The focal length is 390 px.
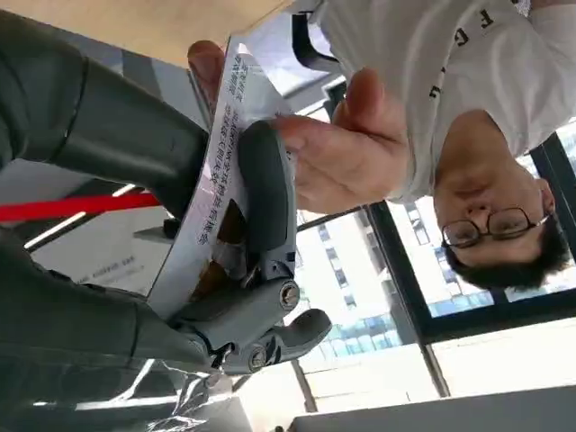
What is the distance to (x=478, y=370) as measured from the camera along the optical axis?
3352 mm

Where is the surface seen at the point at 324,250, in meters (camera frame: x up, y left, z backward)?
(-0.351, -0.360, -3.971)

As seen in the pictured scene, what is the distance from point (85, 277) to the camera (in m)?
3.698

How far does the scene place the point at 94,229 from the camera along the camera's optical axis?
3.625 metres

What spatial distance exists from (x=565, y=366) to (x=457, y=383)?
2.607 ft

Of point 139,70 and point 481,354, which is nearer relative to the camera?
point 139,70

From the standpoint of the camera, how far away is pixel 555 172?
2907 millimetres

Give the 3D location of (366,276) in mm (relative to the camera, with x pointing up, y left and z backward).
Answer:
(-586, -750, -3804)

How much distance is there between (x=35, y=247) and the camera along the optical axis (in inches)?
152.37

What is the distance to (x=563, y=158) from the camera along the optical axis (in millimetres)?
2889

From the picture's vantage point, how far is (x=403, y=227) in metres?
3.467

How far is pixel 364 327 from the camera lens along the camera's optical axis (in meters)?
3.842

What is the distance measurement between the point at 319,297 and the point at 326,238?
24.34 inches

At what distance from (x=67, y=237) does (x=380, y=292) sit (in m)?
3.129

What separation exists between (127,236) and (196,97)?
2.316 metres

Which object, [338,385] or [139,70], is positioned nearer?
[139,70]

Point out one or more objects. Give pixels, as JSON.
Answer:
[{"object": "white printed card", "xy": [216, 172]}]

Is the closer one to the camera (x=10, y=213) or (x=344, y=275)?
(x=10, y=213)
